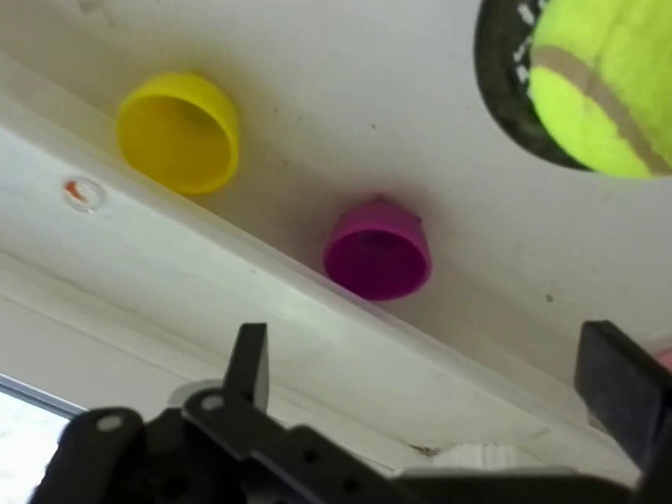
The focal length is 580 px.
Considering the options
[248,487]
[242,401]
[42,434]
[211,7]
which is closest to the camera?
[248,487]

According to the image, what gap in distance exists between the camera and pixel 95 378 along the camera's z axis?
0.966 feet

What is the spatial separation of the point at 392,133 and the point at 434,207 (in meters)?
0.054

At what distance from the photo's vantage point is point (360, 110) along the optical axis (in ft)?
0.952

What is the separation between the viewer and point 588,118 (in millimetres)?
146

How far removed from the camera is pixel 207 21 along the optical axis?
26.6 centimetres

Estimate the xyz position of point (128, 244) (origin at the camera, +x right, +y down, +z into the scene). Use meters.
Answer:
(-0.100, -0.004, 0.276)

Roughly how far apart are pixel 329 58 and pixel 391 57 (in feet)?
0.095

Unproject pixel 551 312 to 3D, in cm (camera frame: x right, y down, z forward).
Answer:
(14.1, 4.0, 38.3)

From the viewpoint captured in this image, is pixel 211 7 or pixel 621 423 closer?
pixel 621 423

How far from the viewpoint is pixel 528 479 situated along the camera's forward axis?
96mm

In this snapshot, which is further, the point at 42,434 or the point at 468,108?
the point at 42,434

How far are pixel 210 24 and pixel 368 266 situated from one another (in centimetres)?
15.6

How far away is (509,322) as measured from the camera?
395 millimetres

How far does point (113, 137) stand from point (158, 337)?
11.1 cm

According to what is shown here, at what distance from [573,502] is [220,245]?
20.8 cm

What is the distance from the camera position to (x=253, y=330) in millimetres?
151

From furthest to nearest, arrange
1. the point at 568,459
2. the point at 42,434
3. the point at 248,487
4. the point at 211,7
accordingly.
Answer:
the point at 568,459, the point at 42,434, the point at 211,7, the point at 248,487

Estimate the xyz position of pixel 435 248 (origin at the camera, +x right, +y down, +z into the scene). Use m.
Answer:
(0.060, -0.002, 0.353)

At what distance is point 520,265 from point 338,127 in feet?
0.470

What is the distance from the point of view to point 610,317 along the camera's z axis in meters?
0.378

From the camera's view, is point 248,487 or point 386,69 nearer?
point 248,487

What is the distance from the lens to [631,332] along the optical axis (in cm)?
38.5
